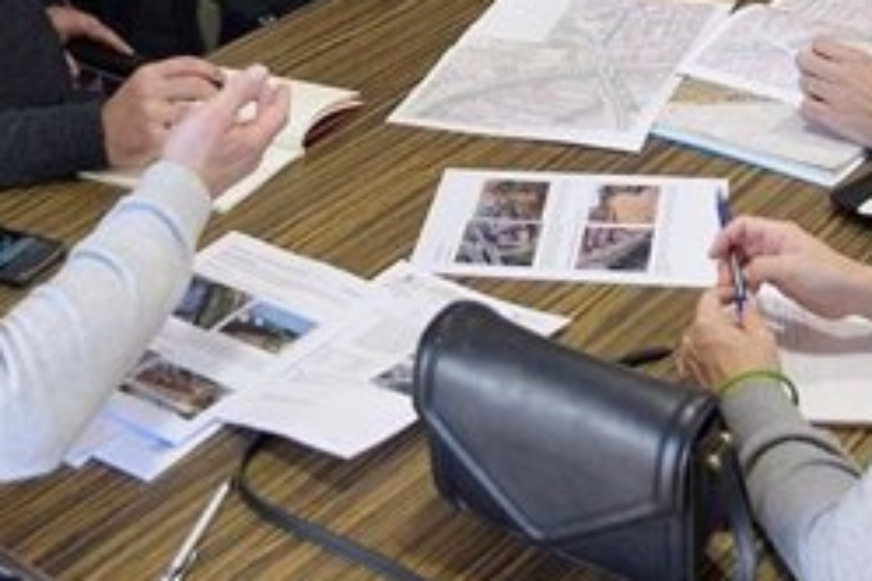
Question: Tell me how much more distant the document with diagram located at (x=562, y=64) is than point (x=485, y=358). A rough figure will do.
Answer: 67 cm.

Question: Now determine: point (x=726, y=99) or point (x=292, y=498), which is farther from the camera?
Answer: Point (x=726, y=99).

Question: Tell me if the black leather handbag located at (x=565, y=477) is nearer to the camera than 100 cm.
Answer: No.

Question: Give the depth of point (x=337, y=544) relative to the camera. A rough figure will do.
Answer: 164 cm.

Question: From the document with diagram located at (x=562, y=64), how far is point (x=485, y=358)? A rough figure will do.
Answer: 70 cm.

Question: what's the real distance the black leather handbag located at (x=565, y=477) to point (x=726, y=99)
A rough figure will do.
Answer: 68 cm.

